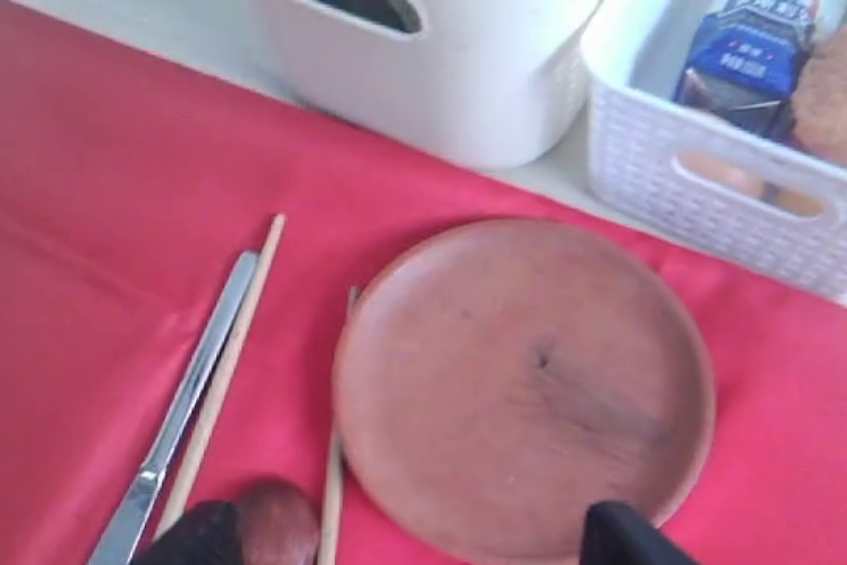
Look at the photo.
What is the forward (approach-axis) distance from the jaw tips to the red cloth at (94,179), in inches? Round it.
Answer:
Something like 11 inches.
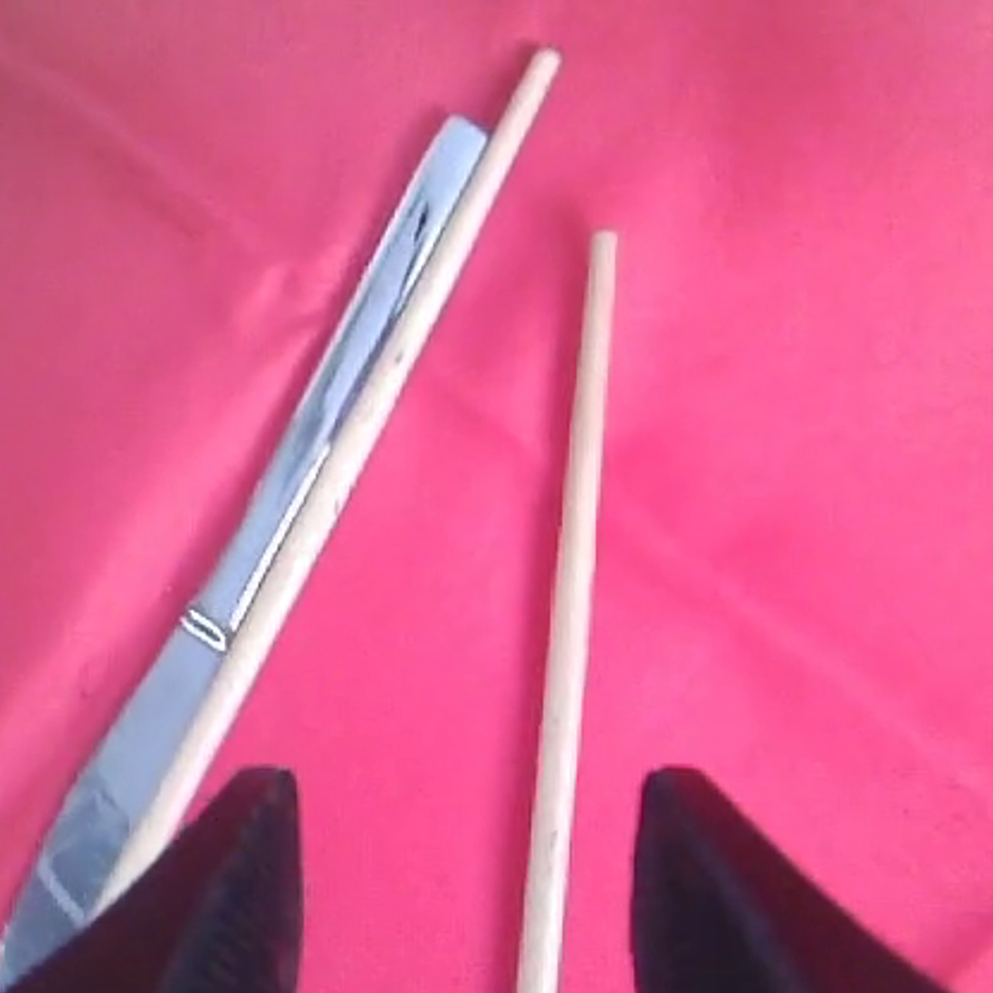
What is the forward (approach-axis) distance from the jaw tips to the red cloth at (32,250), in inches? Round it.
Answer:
Something like 6 inches.
